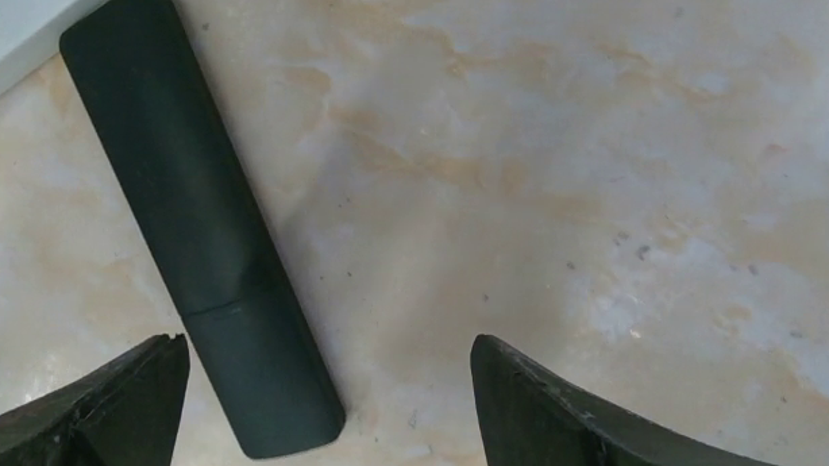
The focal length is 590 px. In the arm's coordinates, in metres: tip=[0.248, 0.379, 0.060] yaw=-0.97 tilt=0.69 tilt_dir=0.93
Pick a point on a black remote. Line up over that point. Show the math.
Black remote: at (197, 222)
Where the gripper would land: (358, 303)
Gap right in the image ≈ -0.047 m
Gap up in the image ≈ 0.026 m
Image right, in the arm's axes = (cos(yaw), sin(yaw)) = (cos(-0.97), sin(-0.97)) = (0.565, -0.825)
Image up, in the arm's axes = (-sin(yaw), cos(yaw)) = (0.825, 0.565)
Move = gap right * image right + gap up * image up = -0.047 * (0.565, -0.825) + 0.026 * (0.825, 0.565) = (-0.005, 0.053) m
Goal = tip + move = (0.248, 0.379) + (-0.005, 0.053) = (0.243, 0.432) m
Distance to move = sqrt((-0.005)^2 + 0.053^2) = 0.053 m
Lined up to begin with (within 0.02 m)? 0.053 >= 0.02, so no
